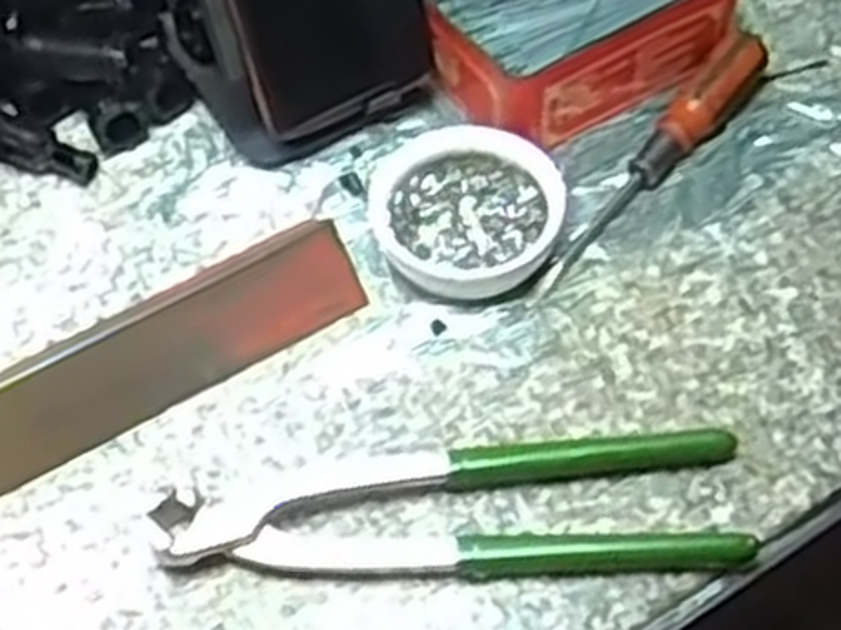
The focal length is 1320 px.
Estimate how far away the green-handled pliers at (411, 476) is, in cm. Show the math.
Edge pixels: (151, 514), (734, 457)
Real size across the line of sight: about 19.8 cm
Size in the image = sqrt((734 - 151)^2 + (514 - 457)^2) = 586 px
Distance = focal length * real size / size in the image = 1320 * 19.8 / 586 = 44.6 cm
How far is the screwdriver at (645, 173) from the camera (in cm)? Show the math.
Edge pixels: (761, 42), (537, 293)
Real size across the line of sight: about 13.3 cm
Size in the image = sqrt((761 - 537)^2 + (293 - 42)^2) = 336 px
Distance = focal length * real size / size in the image = 1320 * 13.3 / 336 = 52.2 cm
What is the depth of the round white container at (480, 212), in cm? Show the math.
Edge pixels: (366, 212), (567, 212)
Real size across the line of sight: about 7.8 cm
Size in the image = 567 - 366 = 201 px
Distance = focal length * real size / size in the image = 1320 * 7.8 / 201 = 51.2 cm
